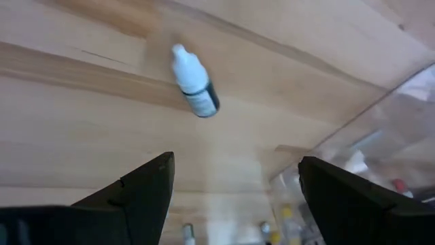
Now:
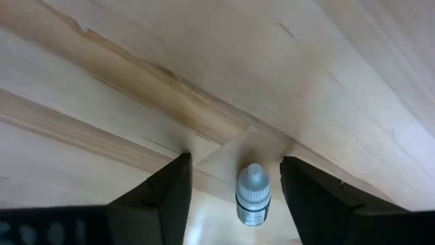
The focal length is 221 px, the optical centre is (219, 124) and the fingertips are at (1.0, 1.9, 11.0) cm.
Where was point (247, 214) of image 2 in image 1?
[193, 100]
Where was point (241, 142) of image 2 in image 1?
[160, 29]
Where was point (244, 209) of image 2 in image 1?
[188, 95]
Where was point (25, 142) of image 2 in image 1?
out of view
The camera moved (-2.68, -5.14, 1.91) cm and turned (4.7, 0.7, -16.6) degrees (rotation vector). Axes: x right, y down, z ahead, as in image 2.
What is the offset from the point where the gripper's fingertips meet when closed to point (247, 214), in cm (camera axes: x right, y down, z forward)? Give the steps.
In image 1: (193, 100)
Lens distortion: small
Corrected for the turn = (193, 100) rotated by (-4.7, -0.7, 16.6) degrees = (196, 111)
Disparity in y = 111 - 214 = -103 px
Pixels from centre = 111 - 124 = -13 px
Depth = (focal length * move down - pixels from centre * move ahead) / disparity = (221 * (-5.14) - (-13) * 1.91) / (-103) = (-1135.94 - (-24.83)) / (-103) = -1111.11 / (-103) = 10.8 cm
Right of the camera = (x - centre x) * depth / focal length = (247 - 219) * 10.8 / 221 = 1.4 cm
Down from the camera = (y - centre y) * depth / focal length = (214 - 124) * 10.8 / 221 = 4.4 cm
From the fingertips = (right, down, depth) - fingertips = (1.4, 4.4, 10.8) - (1.0, 1.9, 11.0) = (0.4, 2.5, -0.2) cm
Between the fingers? no
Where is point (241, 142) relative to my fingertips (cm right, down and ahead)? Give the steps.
In image 1: (160, 29)
Lens distortion: small
Corrected for the turn = (160, 29) rotated by (-4.7, -0.7, 16.6) degrees = (185, 37)
Disparity in y = 37 - 142 = -105 px
Pixels from centre = 37 - 124 = -87 px
Depth = (focal length * move down - pixels from centre * move ahead) / disparity = (221 * (-5.14) - (-87) * 1.91) / (-105) = (-1135.94 - (-166.17)) / (-105) = -969.77 / (-105) = 9.2 cm
Right of the camera = (x - centre x) * depth / focal length = (241 - 219) * 9.2 / 221 = 0.9 cm
Down from the camera = (y - centre y) * depth / focal length = (142 - 124) * 9.2 / 221 = 0.7 cm
From the fingertips = (right, down, depth) - fingertips = (0.9, 0.7, 9.2) - (1.0, 1.9, 11.0) = (-0.1, -1.2, -1.8) cm
Between the fingers? maybe
